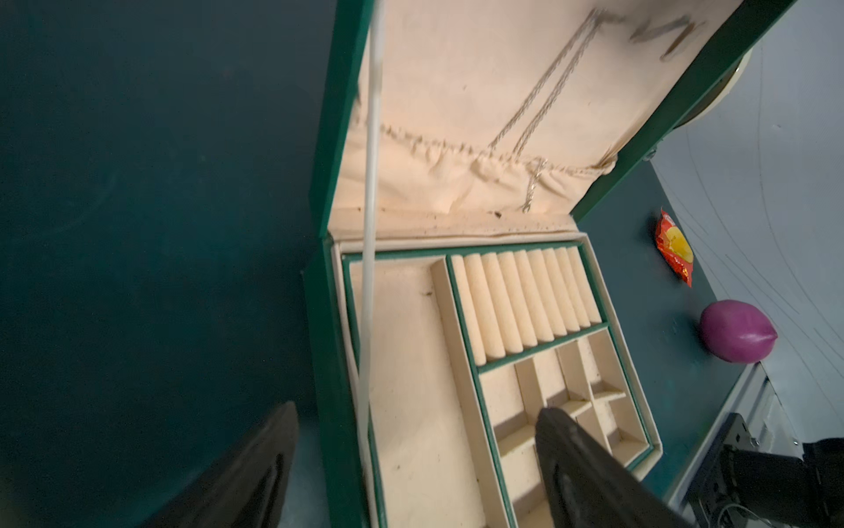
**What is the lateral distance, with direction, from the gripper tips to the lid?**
Right: 2.2 inches

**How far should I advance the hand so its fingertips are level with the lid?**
Around 4.4 inches

